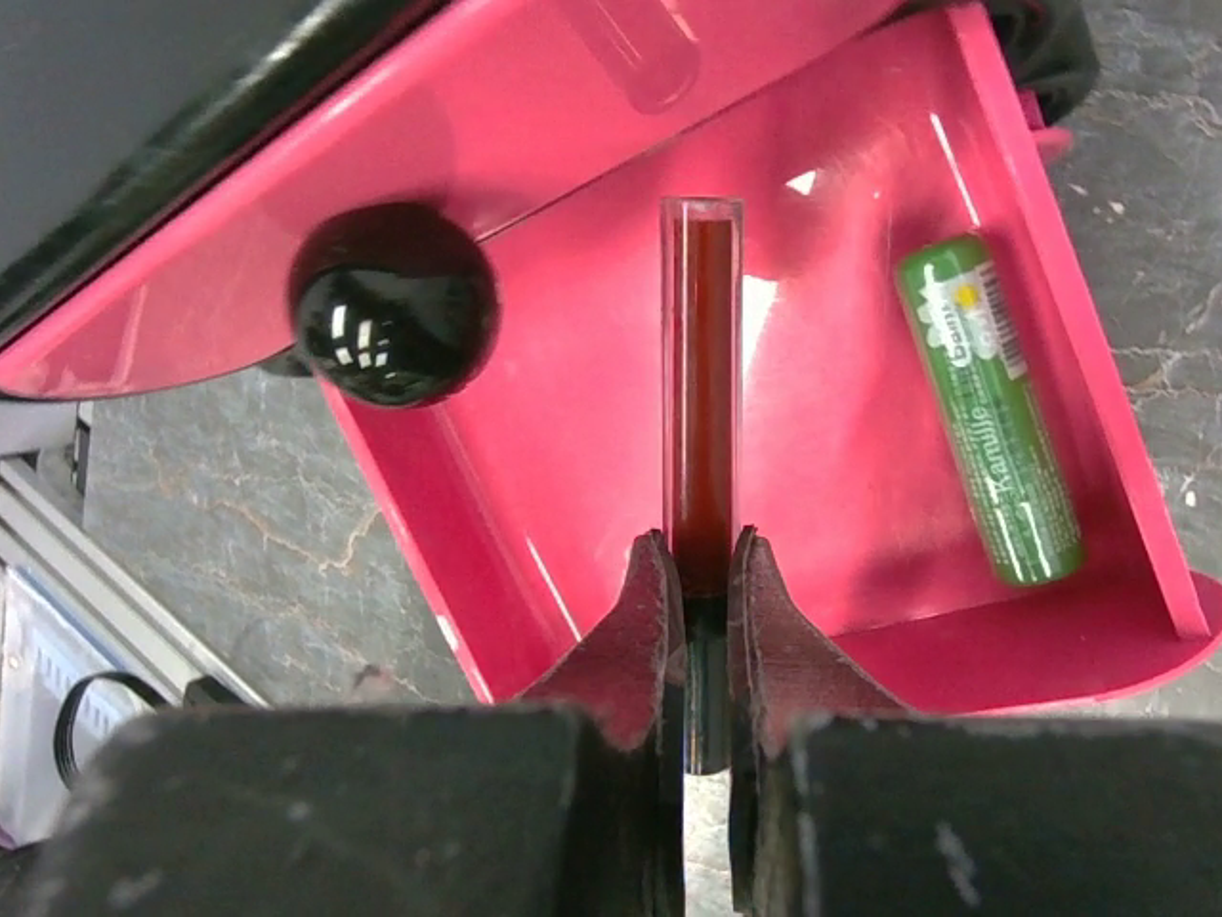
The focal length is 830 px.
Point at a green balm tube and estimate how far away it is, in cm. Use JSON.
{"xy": [959, 316], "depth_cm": 15.1}
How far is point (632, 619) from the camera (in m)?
0.102
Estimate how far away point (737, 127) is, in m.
0.173
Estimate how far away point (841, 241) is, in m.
0.173
